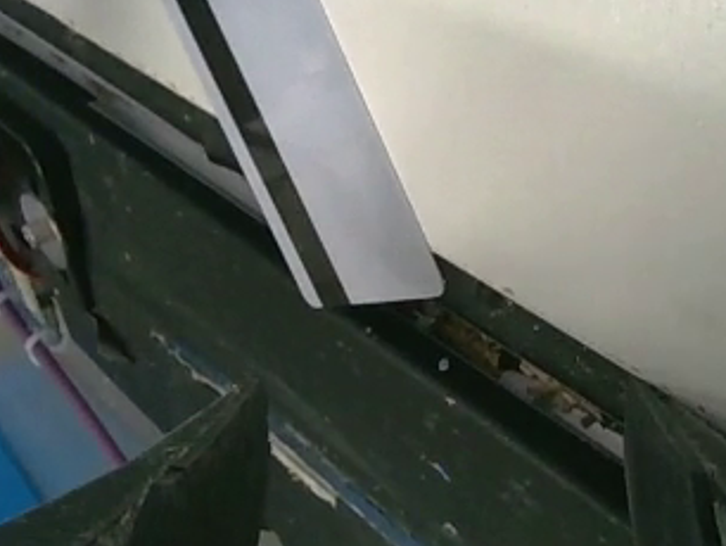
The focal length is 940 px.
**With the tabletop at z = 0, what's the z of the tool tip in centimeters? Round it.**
Around 2 centimetres.

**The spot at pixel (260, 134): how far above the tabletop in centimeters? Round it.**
Around 0 centimetres.

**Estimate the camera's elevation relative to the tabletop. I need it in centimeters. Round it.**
Around 9 centimetres.

